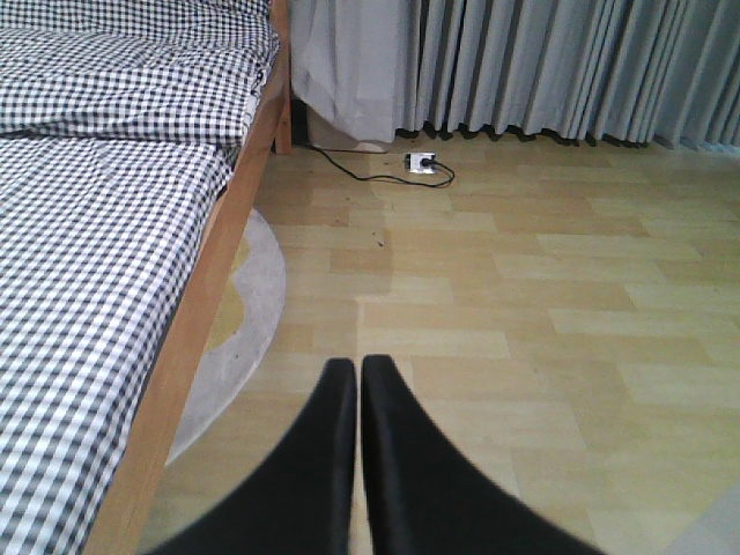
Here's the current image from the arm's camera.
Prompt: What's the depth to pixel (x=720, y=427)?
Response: 1.27 m

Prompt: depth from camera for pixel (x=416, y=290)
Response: 1.63 m

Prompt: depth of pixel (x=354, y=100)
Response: 2.21 m

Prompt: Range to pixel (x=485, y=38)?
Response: 2.26 m

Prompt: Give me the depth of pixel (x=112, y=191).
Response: 1.02 m

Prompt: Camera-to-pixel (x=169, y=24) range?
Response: 1.76 m

